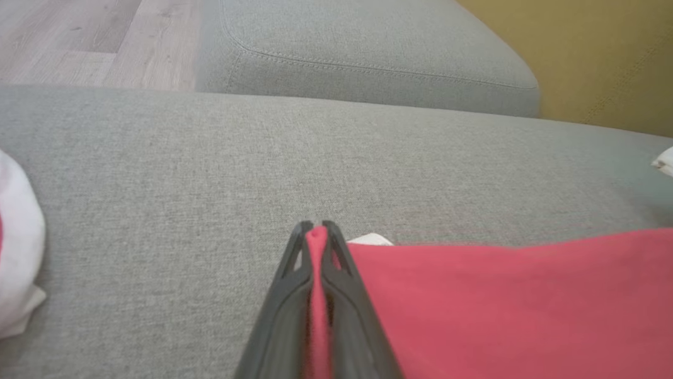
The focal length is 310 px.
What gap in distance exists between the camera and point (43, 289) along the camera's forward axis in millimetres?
106

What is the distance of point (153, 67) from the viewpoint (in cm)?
86.6

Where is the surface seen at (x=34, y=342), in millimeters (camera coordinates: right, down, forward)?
(-106, 53, 94)

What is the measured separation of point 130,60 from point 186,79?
182mm

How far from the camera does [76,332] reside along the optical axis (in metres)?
0.10

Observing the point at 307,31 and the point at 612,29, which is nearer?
the point at 307,31

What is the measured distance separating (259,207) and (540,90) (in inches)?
25.15

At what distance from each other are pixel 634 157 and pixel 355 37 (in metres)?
0.34

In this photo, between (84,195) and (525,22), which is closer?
(84,195)

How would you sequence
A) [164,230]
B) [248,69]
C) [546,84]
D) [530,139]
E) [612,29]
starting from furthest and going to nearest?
[546,84] > [612,29] > [248,69] > [530,139] > [164,230]

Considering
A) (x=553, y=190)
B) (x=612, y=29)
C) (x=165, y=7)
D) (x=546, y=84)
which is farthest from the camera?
(x=165, y=7)

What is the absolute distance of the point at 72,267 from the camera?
0.376 ft

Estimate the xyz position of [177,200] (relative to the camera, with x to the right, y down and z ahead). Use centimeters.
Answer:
(-8.0, 0.5, 15.0)

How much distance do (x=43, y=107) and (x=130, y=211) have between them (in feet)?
0.39

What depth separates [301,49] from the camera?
1.280 ft

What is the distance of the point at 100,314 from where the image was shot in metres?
0.10

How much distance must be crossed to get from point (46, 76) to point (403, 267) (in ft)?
3.33

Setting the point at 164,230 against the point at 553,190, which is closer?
the point at 164,230

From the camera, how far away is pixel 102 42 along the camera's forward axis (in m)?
0.89

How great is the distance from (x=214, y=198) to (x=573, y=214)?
0.23 metres

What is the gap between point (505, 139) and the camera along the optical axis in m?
0.28

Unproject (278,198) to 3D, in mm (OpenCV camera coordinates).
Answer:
(-31, 5, 165)

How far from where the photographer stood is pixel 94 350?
0.10 metres
